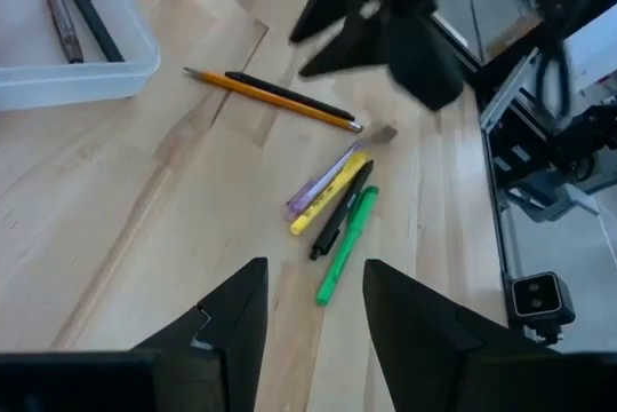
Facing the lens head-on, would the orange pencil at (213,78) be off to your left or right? Right.
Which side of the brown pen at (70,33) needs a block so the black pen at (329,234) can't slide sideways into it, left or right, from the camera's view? Right.
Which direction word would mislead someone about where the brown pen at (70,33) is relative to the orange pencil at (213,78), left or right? Right.
